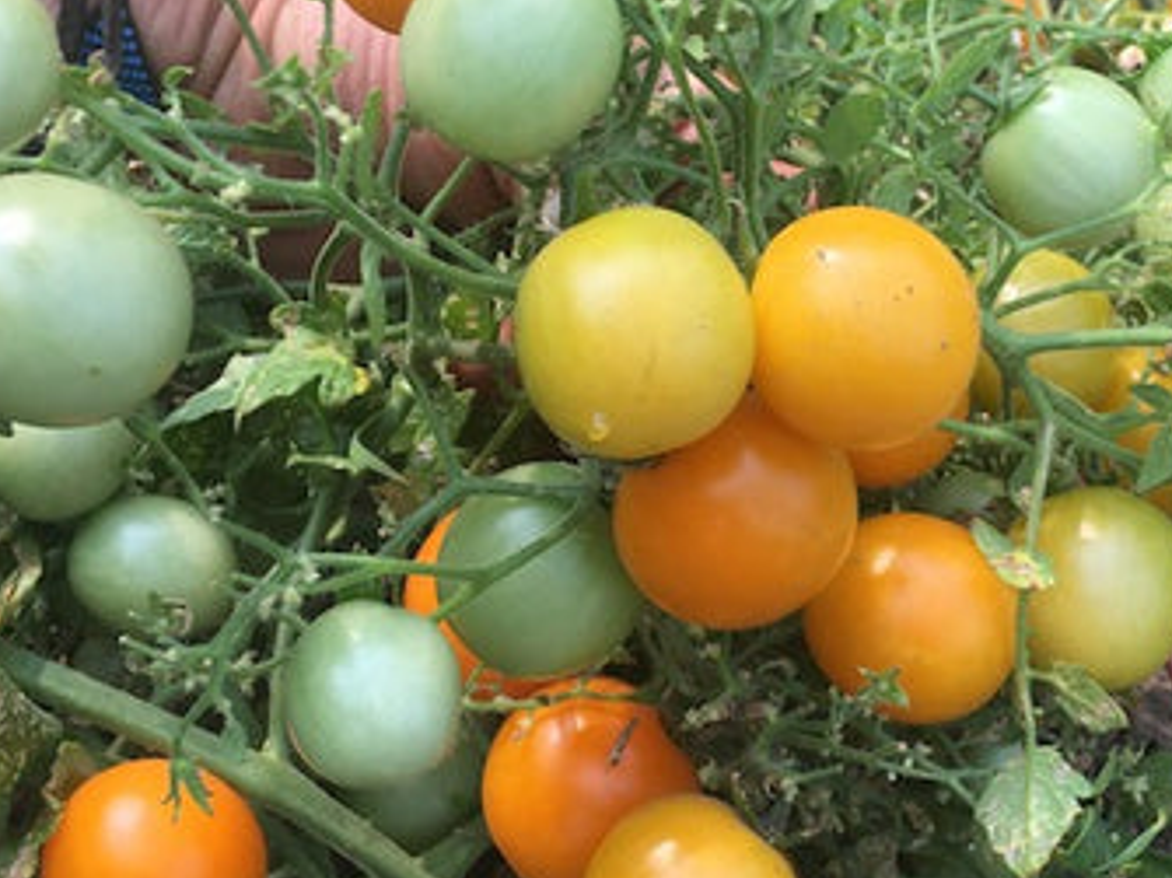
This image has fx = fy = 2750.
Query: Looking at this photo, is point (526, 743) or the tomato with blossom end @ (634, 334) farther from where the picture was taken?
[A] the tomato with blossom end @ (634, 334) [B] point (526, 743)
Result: [B]
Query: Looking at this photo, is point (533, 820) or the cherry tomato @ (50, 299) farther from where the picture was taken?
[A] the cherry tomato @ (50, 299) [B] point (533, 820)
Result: [B]
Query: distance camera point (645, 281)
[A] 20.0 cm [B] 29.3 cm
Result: [B]
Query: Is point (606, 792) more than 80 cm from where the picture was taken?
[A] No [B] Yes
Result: [A]
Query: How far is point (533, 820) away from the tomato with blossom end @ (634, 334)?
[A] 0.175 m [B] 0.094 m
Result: [B]
